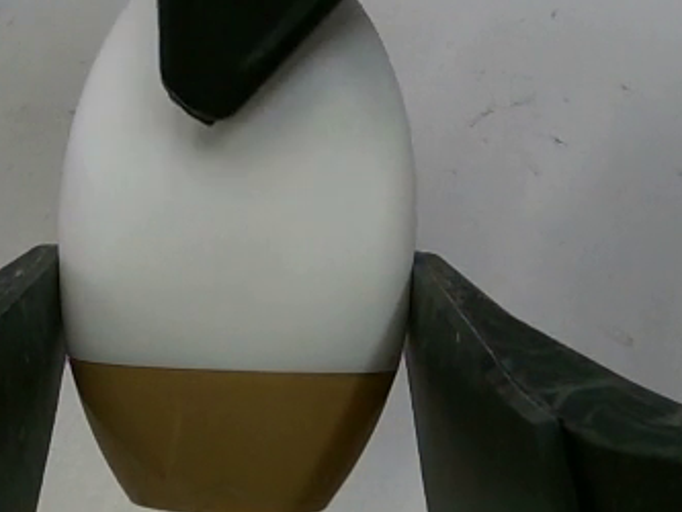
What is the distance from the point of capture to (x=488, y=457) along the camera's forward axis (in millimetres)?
97

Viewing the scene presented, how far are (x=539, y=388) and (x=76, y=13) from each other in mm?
366

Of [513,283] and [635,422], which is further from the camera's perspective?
[513,283]

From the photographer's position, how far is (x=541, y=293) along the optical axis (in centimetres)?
34.2

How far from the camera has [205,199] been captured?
0.125m

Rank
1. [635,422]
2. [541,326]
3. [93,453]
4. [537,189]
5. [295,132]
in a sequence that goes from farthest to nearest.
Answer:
[537,189], [541,326], [93,453], [295,132], [635,422]

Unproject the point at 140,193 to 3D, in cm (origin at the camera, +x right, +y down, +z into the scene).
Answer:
(-3.2, -1.0, 12.5)

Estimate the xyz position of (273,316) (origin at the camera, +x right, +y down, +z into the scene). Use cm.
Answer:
(-1.1, 0.9, 12.6)

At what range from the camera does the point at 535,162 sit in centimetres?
37.4

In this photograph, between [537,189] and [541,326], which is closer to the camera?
[541,326]

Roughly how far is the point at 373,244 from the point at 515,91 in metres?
0.285

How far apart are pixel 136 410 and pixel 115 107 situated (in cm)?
4.9

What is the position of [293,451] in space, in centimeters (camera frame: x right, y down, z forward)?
(-0.8, 3.1, 13.0)

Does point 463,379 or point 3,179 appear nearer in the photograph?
point 463,379

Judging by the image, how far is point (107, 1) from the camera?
39.6 cm

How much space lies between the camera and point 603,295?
1.131 feet

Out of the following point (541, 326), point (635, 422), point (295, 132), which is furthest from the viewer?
point (541, 326)

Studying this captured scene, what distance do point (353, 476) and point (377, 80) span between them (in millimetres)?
197

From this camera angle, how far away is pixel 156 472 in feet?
0.430

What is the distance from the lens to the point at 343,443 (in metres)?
0.133

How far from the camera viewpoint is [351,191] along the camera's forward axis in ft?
0.422

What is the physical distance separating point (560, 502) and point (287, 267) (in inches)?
2.45

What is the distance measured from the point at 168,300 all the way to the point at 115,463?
1.25 inches
